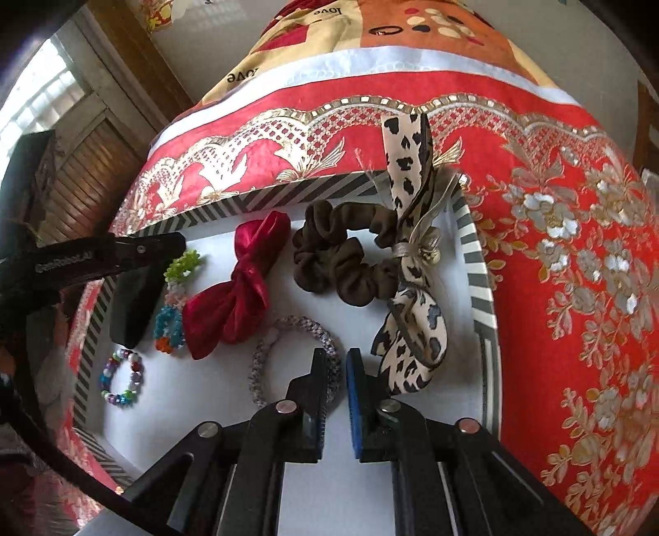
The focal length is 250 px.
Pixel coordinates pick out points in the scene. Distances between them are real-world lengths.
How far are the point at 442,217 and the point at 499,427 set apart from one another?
0.400ft

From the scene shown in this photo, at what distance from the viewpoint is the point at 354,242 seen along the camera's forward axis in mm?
126

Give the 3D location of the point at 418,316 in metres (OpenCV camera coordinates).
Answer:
(0.032, 0.009, 0.089)

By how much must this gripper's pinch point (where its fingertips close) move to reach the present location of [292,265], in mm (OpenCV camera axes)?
(-27, -55, 38)

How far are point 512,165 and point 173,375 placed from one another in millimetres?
321

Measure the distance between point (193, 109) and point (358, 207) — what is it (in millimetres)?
386

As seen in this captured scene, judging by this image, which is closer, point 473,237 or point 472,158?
point 473,237

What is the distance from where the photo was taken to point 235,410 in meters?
0.13

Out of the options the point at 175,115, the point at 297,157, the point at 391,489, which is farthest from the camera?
the point at 175,115

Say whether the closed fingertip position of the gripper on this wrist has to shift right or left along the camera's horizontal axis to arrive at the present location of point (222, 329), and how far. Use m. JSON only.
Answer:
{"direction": "left", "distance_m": 0.065}

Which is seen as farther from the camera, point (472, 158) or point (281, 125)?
point (281, 125)

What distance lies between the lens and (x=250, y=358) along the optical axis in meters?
0.15

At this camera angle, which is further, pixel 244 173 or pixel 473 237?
pixel 244 173

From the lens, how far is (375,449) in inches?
2.55

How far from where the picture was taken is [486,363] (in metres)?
0.09

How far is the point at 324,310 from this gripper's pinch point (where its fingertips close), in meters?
0.03

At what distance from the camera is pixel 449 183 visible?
0.12 m

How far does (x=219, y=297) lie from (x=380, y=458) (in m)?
0.13

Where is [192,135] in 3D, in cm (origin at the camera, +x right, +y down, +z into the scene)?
(-20.3, -23.1, 27.9)

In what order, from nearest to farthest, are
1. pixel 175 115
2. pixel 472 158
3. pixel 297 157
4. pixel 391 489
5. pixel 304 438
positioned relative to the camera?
pixel 304 438
pixel 391 489
pixel 472 158
pixel 297 157
pixel 175 115

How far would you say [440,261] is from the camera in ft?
0.45

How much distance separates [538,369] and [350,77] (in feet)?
1.00

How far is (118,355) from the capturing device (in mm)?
177

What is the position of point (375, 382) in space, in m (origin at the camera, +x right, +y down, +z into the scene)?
(0.017, 0.035, 0.095)

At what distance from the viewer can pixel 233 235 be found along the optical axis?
0.20 m

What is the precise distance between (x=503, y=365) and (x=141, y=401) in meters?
0.26

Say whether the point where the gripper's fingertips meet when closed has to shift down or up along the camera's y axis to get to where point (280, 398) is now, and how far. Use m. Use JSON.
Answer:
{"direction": "down", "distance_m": 0.021}
